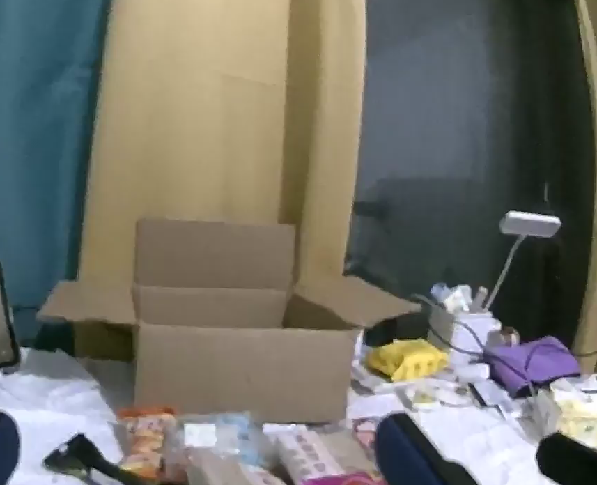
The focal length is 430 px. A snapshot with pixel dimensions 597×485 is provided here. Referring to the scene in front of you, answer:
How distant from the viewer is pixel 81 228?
65.0cm

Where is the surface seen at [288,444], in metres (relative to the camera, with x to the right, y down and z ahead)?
(-0.003, 0.182, 0.361)

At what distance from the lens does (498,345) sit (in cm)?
79.5

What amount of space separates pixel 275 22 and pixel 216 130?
246 millimetres

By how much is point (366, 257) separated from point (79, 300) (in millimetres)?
730

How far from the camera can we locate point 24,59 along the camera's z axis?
0.523 m

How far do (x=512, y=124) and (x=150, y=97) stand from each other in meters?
0.994

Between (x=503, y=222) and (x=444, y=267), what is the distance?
397mm

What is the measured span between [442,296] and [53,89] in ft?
2.522

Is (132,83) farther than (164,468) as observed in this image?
Yes

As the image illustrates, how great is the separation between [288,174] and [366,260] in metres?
0.403

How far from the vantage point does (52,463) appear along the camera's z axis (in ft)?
1.002

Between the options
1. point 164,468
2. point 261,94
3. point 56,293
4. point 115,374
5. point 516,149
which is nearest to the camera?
point 164,468

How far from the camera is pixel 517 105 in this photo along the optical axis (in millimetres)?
1109

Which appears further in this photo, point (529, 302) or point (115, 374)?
point (529, 302)

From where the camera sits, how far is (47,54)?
1.814 feet

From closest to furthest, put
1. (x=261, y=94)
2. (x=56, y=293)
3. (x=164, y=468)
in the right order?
(x=164, y=468) → (x=56, y=293) → (x=261, y=94)

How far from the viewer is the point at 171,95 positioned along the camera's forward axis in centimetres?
61.8

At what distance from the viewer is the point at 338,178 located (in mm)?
707

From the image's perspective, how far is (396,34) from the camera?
920 mm

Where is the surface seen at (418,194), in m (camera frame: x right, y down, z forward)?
(0.296, -0.121, 1.018)

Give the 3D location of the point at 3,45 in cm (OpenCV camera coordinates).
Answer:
(-42.2, -32.6, 49.2)

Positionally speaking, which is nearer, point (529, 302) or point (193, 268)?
point (193, 268)
